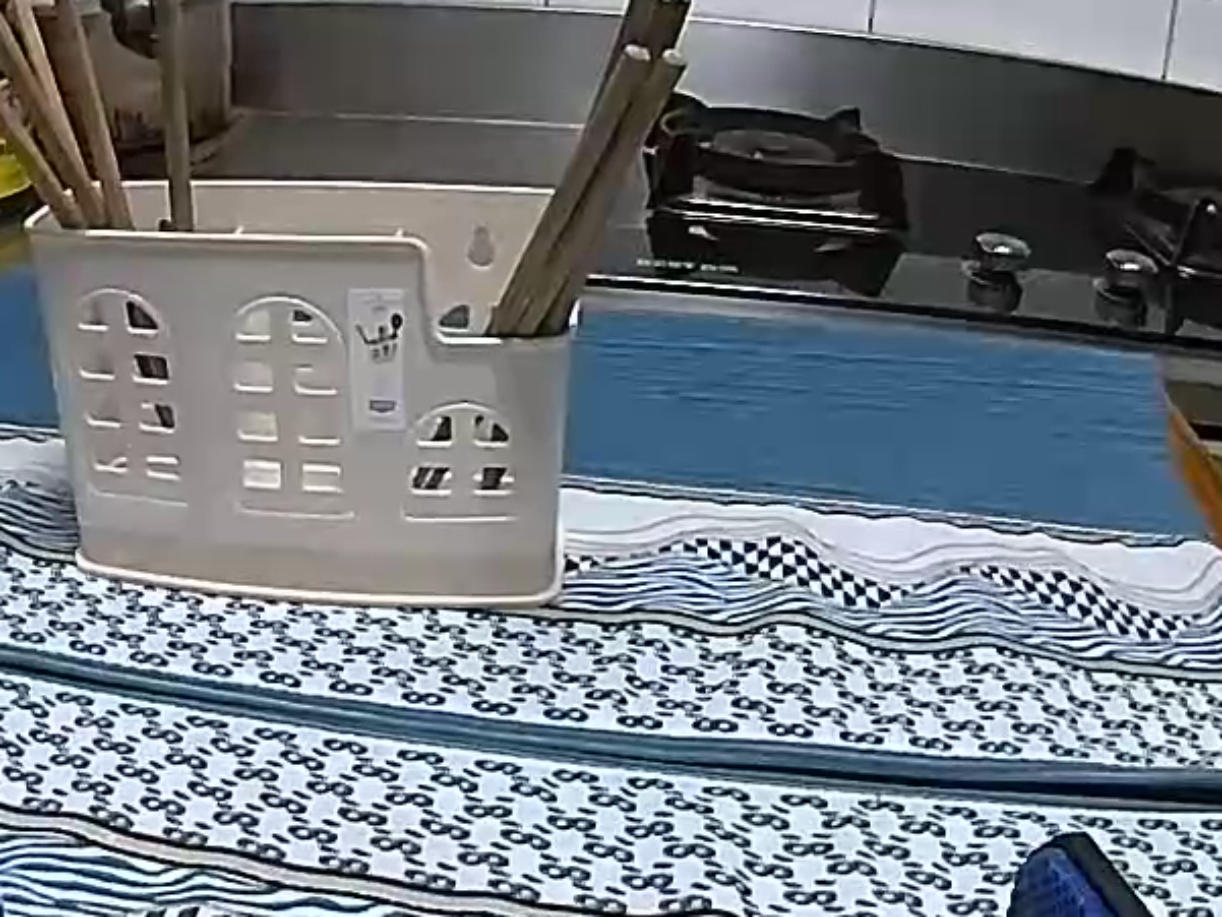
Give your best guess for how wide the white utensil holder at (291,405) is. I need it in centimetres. 18.6 centimetres.
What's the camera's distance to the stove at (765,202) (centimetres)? 95.7 centimetres.
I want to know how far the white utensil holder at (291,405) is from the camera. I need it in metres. 0.430 metres.
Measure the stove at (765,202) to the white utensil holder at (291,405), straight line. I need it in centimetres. 63.2 centimetres.
